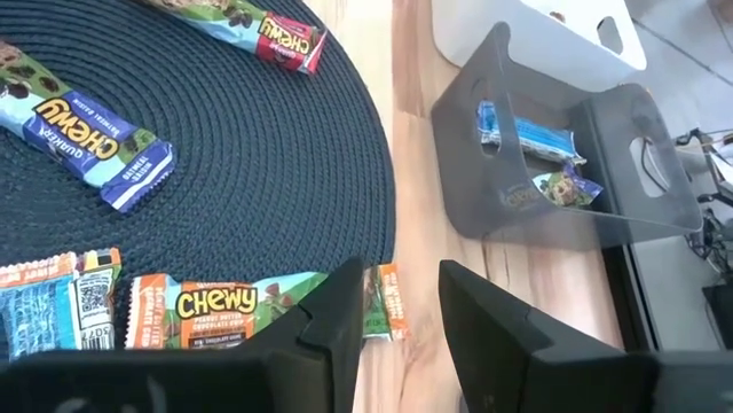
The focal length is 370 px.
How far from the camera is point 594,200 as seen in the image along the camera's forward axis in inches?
14.04

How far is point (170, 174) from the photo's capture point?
0.19 m

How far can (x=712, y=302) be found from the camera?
79.86 inches

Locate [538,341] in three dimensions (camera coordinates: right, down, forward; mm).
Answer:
(28, 21, 61)

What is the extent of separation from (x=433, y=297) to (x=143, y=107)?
0.20m

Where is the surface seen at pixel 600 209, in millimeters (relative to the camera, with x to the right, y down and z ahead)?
(223, -1, 352)

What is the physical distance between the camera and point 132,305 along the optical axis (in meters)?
0.15

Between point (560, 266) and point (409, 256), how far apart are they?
152mm

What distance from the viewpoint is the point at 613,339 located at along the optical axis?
31.0 cm

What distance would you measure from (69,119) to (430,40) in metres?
0.28

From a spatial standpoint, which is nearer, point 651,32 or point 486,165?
point 486,165

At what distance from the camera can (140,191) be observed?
17.3cm

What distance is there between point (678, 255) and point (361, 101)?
2.55 metres

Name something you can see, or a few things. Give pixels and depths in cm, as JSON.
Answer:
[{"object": "bar", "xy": [247, 310], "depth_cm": 17.2}]

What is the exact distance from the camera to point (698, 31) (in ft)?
12.28

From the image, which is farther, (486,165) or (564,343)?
(486,165)

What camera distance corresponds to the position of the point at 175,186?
0.19m

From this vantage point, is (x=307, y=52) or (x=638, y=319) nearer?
(x=307, y=52)
